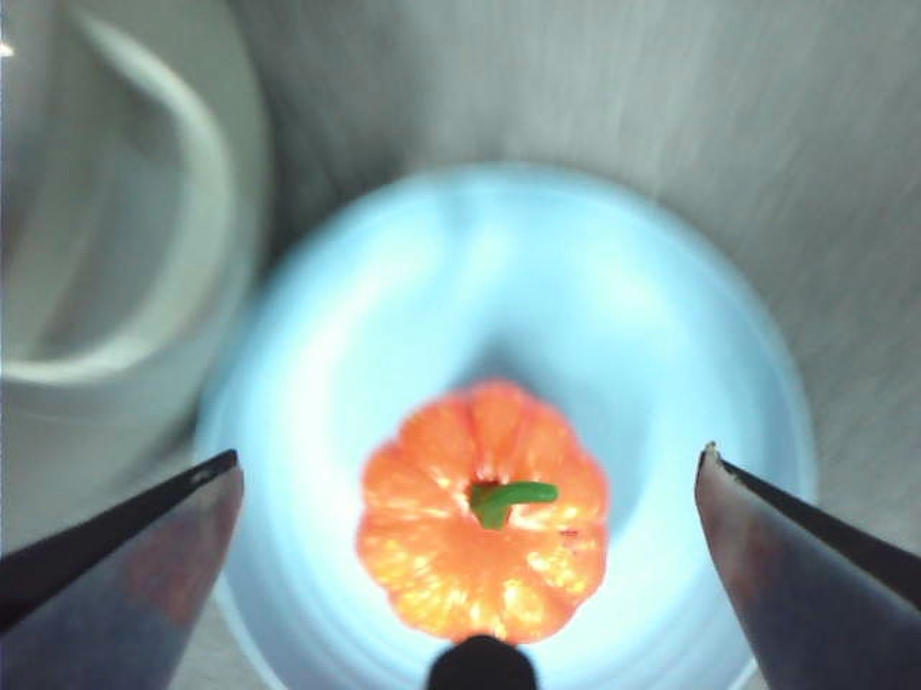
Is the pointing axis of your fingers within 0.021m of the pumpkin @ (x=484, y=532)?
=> No
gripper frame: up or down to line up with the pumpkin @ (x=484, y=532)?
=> Down
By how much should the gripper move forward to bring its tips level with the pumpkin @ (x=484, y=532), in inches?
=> About 1.4in
